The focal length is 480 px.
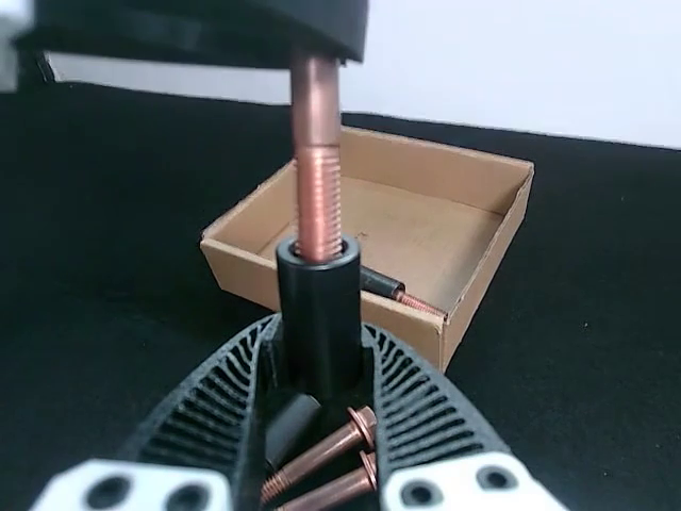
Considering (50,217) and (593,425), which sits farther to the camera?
(50,217)

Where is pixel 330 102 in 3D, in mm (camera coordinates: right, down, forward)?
(-5, -31, 98)

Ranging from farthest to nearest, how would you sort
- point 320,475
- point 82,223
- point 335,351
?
point 82,223 → point 320,475 → point 335,351

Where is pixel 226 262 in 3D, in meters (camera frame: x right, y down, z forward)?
(-0.078, 0.004, 0.294)

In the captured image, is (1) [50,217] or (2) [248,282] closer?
(2) [248,282]

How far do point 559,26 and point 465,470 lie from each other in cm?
45.1

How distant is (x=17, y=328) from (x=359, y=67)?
1.294ft

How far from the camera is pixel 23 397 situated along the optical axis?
26.3 centimetres

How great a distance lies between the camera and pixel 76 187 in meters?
0.44

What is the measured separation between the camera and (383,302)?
249 millimetres

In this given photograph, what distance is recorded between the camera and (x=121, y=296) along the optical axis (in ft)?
1.05

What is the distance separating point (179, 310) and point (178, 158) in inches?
8.58

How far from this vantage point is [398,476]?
0.258 ft

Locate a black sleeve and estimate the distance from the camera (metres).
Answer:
(316, 303), 0.112 metres

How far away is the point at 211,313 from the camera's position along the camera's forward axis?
30.1 cm

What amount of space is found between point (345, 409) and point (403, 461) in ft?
0.53

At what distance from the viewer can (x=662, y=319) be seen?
296 mm

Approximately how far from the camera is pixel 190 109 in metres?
0.57
